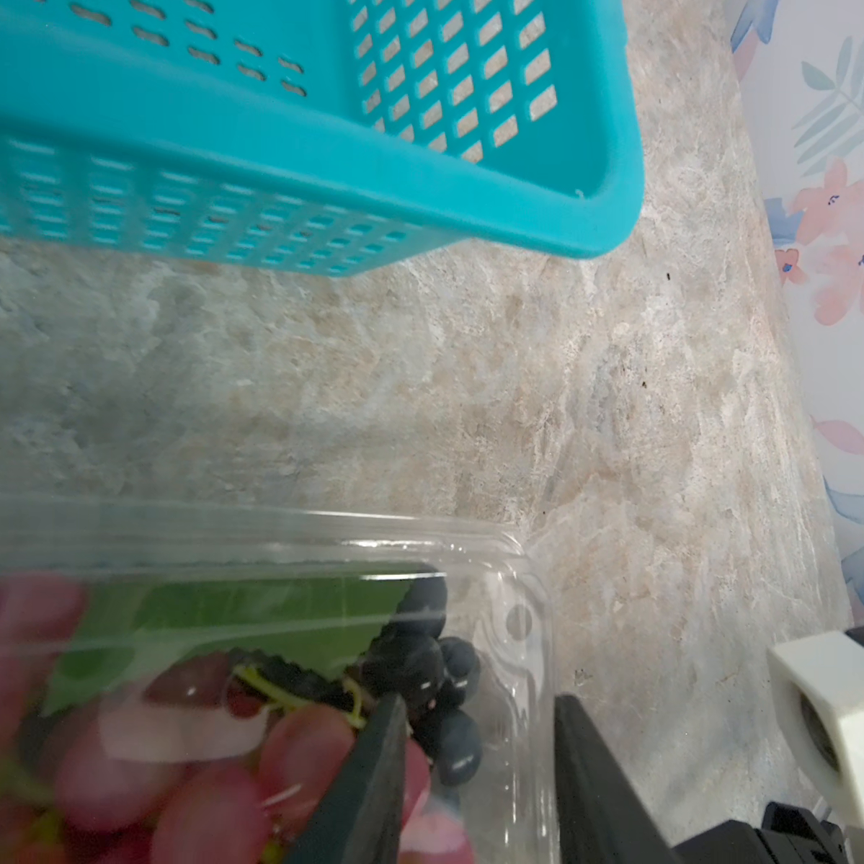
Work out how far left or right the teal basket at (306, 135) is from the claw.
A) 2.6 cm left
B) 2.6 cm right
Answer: A
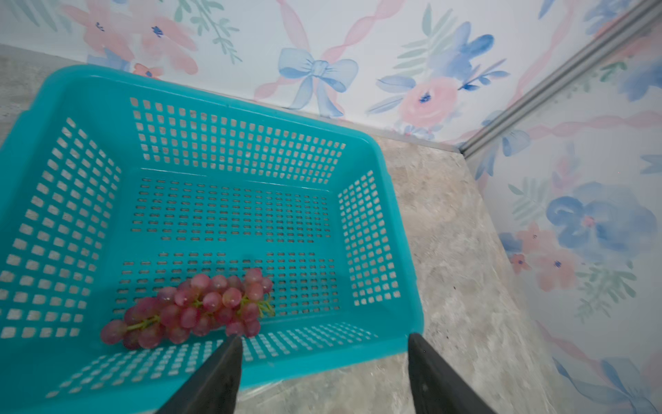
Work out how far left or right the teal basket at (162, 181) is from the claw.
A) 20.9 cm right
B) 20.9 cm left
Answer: B
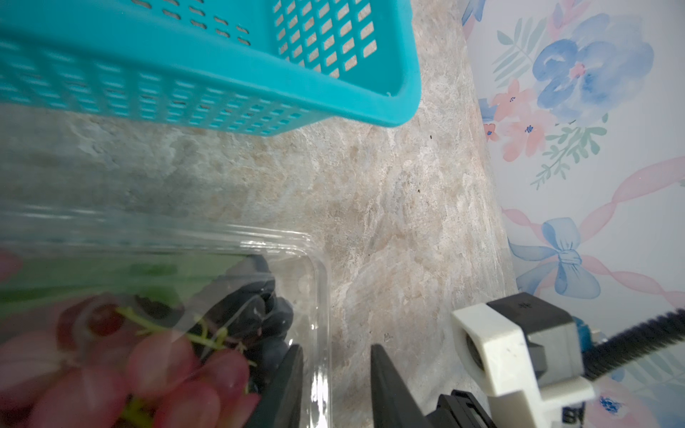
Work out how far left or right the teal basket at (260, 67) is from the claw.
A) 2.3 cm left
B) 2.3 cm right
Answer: A
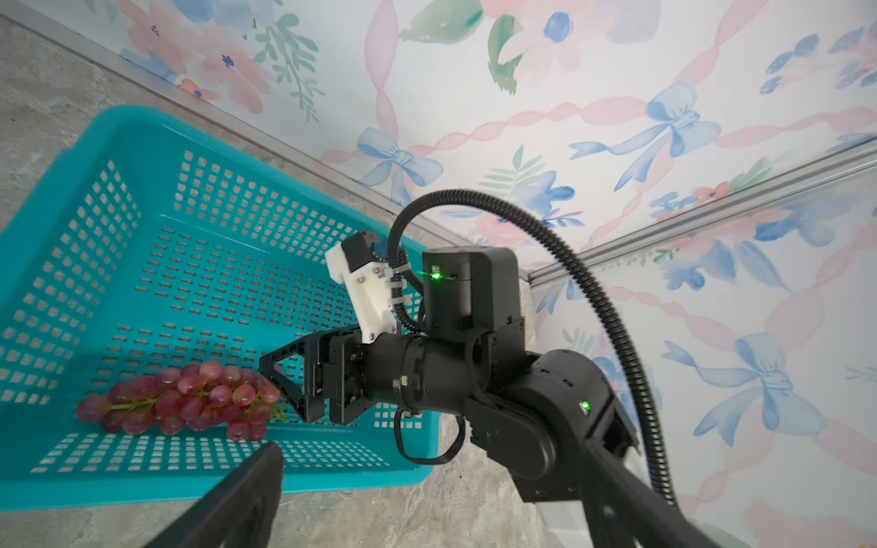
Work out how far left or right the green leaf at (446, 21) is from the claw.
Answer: 1.5 cm right.
